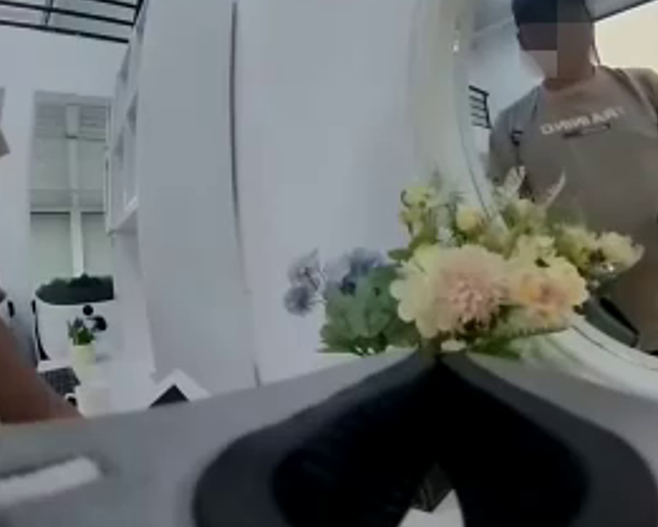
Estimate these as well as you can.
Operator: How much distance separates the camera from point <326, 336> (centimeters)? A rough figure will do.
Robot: 50 centimeters
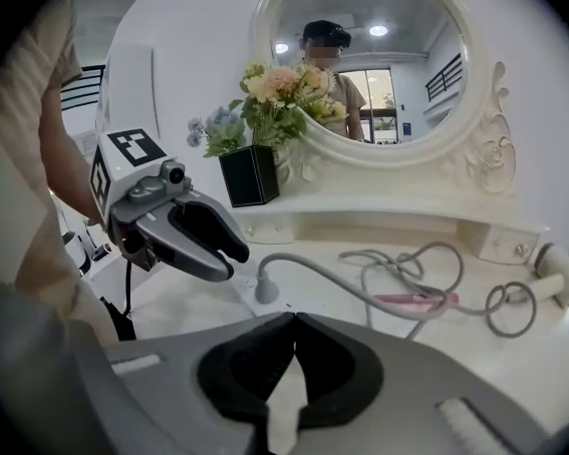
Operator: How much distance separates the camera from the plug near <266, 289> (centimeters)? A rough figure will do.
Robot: 17 centimeters
